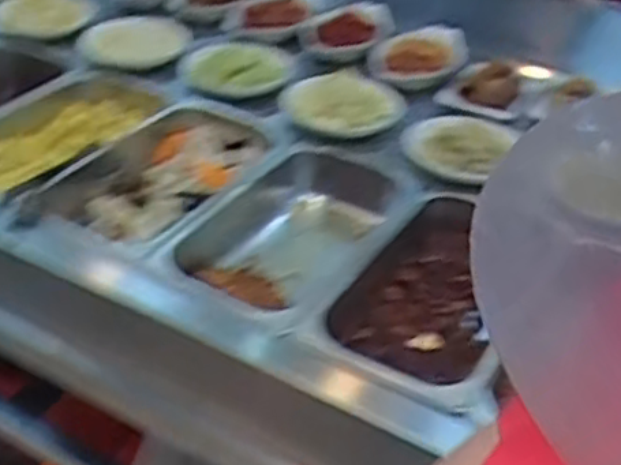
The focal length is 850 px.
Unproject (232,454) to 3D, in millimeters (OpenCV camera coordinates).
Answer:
(-76, 219, 830)

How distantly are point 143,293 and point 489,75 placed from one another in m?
0.64

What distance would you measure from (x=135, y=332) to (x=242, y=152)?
1.281ft

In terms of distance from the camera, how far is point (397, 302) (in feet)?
2.86

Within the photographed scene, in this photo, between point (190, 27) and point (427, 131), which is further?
point (190, 27)

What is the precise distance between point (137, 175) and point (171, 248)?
21.4 cm

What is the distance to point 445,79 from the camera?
1.22 m

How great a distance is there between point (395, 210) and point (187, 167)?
283 mm

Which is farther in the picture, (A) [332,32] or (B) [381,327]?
(A) [332,32]

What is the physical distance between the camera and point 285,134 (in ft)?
3.46

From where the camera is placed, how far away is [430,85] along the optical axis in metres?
1.20

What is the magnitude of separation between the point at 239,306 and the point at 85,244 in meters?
0.20

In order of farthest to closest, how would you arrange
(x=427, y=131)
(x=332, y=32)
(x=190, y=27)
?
(x=190, y=27), (x=332, y=32), (x=427, y=131)

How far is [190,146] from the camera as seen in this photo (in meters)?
1.11

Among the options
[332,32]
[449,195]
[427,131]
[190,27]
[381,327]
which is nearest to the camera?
[381,327]

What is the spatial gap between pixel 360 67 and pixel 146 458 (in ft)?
2.14

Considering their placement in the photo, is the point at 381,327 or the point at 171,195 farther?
the point at 171,195

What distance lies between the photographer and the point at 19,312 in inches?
34.86

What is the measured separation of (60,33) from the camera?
54.50 inches

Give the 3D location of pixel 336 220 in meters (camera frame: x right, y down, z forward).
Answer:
(0.032, -0.015, 1.037)

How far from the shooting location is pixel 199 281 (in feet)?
2.78

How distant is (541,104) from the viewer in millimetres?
1156

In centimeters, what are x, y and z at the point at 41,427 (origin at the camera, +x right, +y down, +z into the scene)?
(-32.7, 23.7, 102.1)
